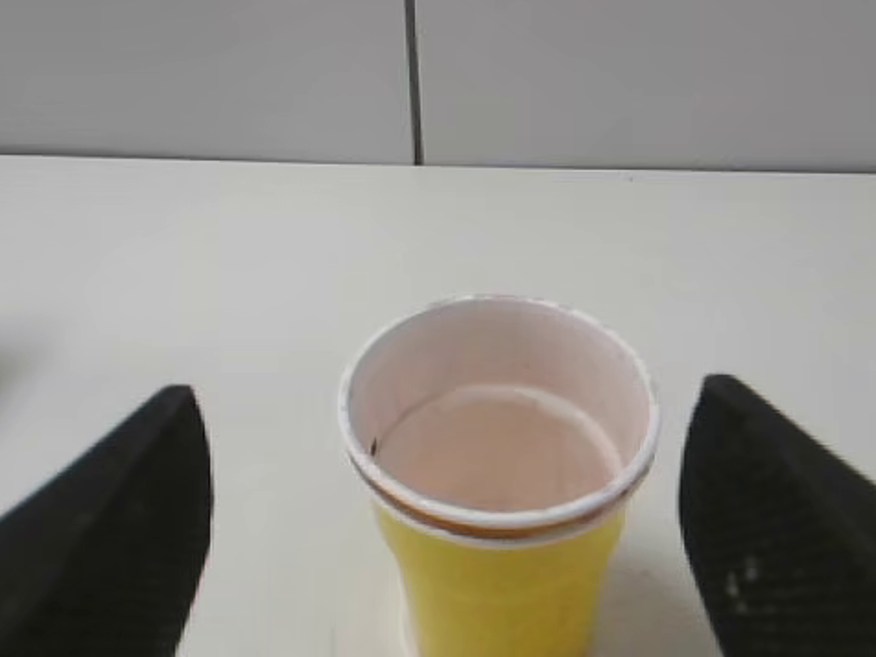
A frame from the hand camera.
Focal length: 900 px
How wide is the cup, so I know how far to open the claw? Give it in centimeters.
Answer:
roughly 6.1 centimetres
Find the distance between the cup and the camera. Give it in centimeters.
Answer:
The camera is 23.8 centimetres from the cup.
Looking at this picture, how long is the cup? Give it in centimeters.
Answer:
About 9.6 centimetres, I think.
